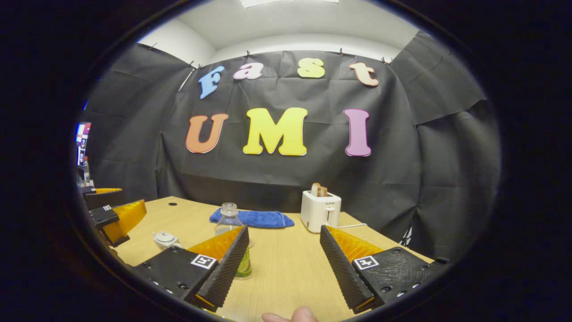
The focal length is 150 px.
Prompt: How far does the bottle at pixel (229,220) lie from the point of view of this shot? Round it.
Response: Somewhere near 8 inches.

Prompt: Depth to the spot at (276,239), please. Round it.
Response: Maybe 18 inches.

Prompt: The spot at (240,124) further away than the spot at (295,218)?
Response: Yes

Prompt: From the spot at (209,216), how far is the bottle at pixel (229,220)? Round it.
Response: 20 inches or so.

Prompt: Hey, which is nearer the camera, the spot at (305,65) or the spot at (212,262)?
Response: Going with the spot at (212,262).

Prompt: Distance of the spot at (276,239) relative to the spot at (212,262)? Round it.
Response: Just about 18 inches.

